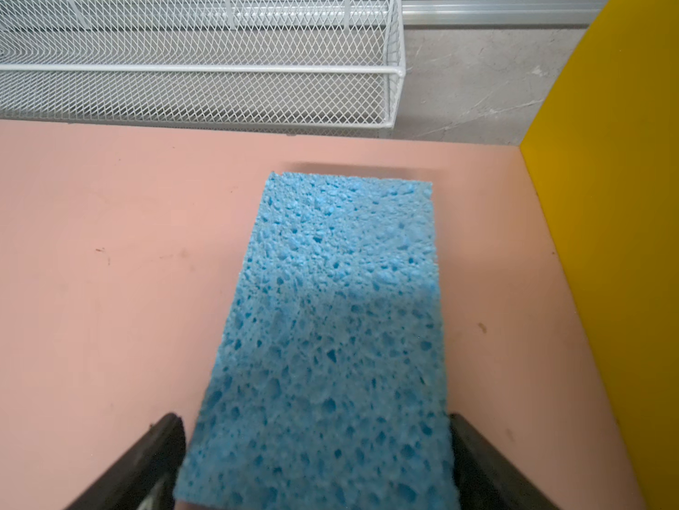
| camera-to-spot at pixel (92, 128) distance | 18.1 centimetres |
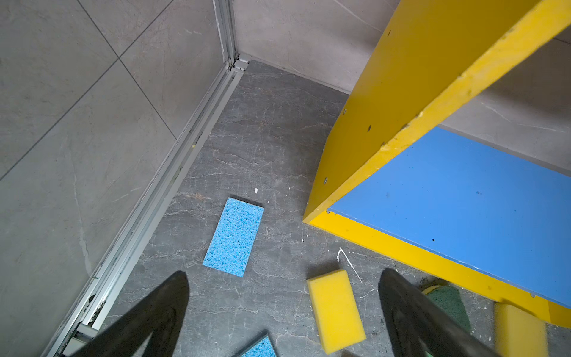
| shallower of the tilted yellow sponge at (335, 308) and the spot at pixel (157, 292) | the spot at pixel (157, 292) |
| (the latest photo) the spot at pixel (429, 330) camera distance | 6.4 centimetres |
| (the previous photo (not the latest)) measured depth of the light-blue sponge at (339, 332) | 9.6 centimetres |
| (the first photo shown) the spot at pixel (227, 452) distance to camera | 7.8 centimetres |
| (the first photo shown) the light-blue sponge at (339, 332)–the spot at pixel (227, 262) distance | 6.6 centimetres |
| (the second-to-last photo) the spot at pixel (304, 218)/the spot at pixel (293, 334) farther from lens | the spot at pixel (304, 218) |
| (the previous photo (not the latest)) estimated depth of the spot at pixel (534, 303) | 12.8 centimetres |
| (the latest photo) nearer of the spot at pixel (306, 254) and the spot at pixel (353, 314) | the spot at pixel (353, 314) |
